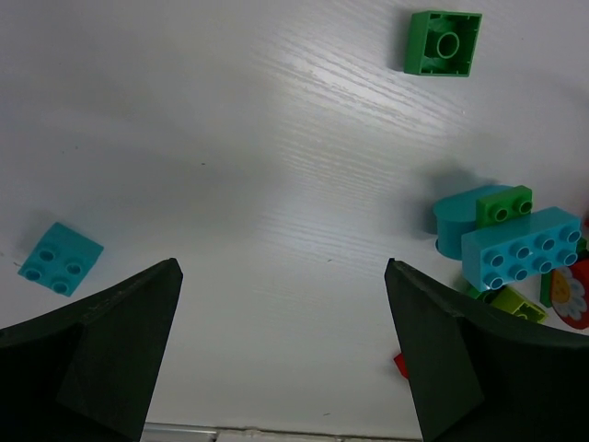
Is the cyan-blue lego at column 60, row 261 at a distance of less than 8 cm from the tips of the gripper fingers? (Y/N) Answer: N.
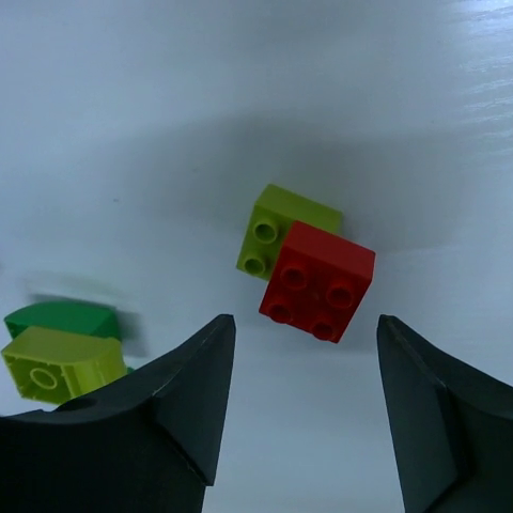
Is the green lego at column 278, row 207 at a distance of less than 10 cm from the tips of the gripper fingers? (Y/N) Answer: Y.
